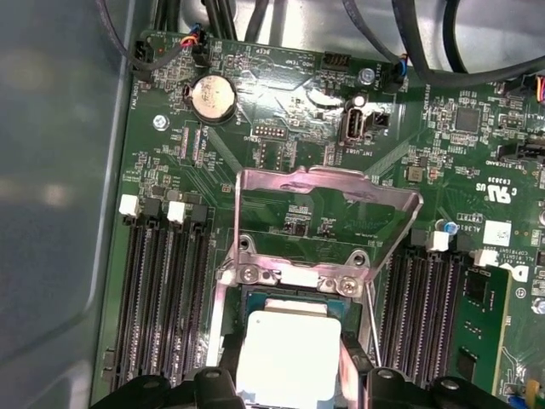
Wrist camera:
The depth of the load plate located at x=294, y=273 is 14.9 cm.
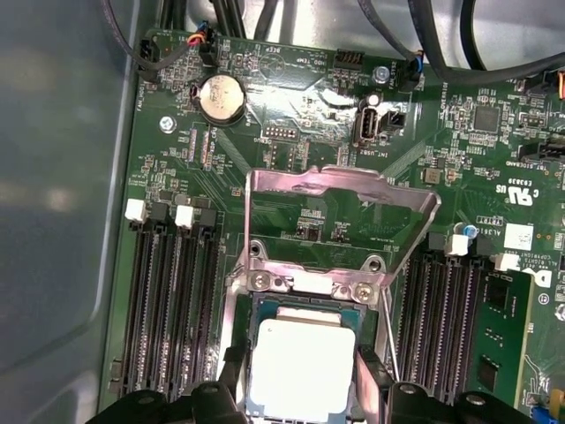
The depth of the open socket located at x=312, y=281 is 15.5 cm.
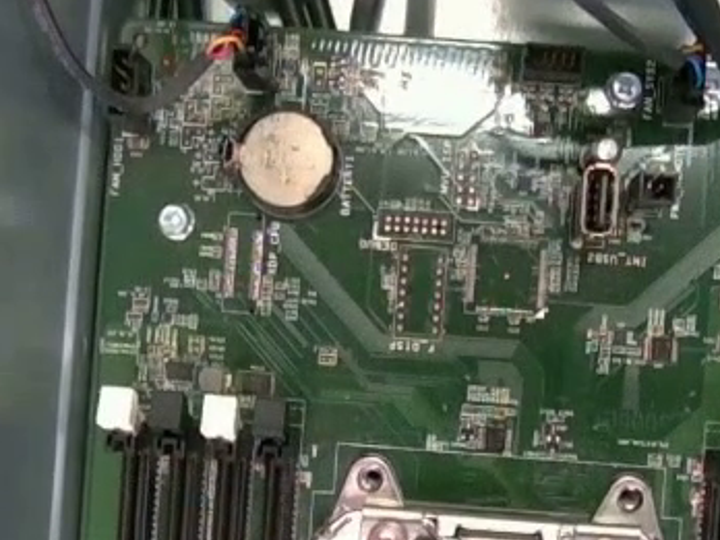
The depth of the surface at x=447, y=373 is 17.5 cm.
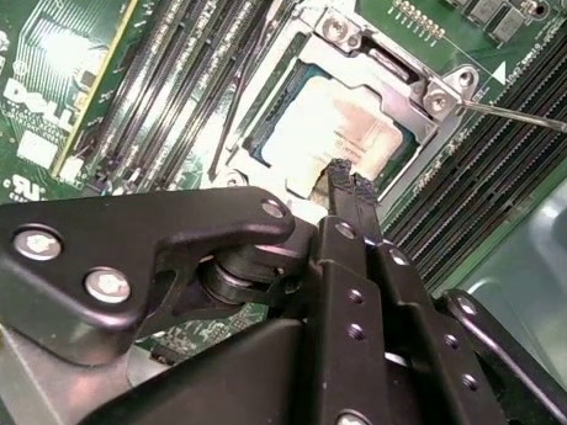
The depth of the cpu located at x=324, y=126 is 18.2 cm.
